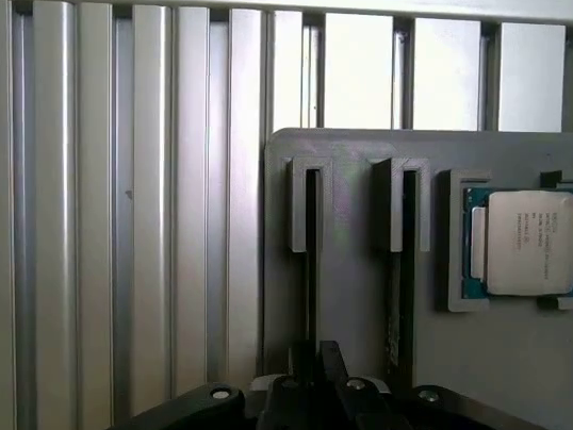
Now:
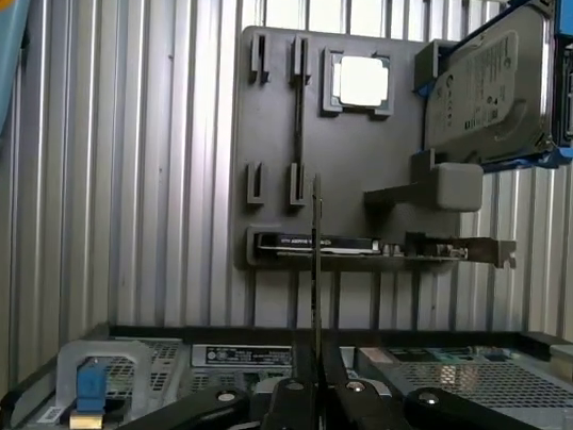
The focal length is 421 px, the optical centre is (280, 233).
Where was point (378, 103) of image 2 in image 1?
[567, 288]
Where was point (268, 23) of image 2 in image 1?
[328, 114]
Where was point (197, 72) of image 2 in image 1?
[182, 223]
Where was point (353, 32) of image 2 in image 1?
[504, 123]
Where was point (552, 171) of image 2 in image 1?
out of view
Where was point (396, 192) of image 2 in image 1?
out of view
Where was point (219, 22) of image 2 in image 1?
[226, 117]
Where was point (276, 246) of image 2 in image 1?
out of view
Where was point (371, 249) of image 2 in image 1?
out of view
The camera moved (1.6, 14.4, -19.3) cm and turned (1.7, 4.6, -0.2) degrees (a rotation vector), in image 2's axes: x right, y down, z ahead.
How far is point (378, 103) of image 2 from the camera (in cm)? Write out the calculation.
Match in image 1: (567, 288)
Lens distortion: small
Without the rotation = (567, 288) rotated by (-1.7, -4.6, 0.2) degrees = (521, 299)
Disparity in y = 299 - 103 = 196 px
Pixels from centre = 299 - 233 = 66 px
Depth = (focal length * move down - pixels from centre * move ahead) / disparity = (421 * 14.4 - 66 * (-19.3)) / 196 = (6062.4 - (-1273.8)) / 196 = 7336.2 / 196 = 37.4 cm
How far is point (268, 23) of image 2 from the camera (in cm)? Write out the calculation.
Match in image 1: (328, 114)
Lens distortion: small
Without the rotation = (328, 114) rotated by (-1.7, -4.6, 0.2) degrees = (294, 128)
Disparity in y = 128 - 23 = 105 px
Pixels from centre = 128 - 233 = -105 px
Depth = (focal length * move down - pixels from centre * move ahead) / disparity = (421 * 14.4 - (-105) * (-19.3)) / 105 = (6062.4 - 2026.5) / 105 = 4035.9 / 105 = 38.4 cm
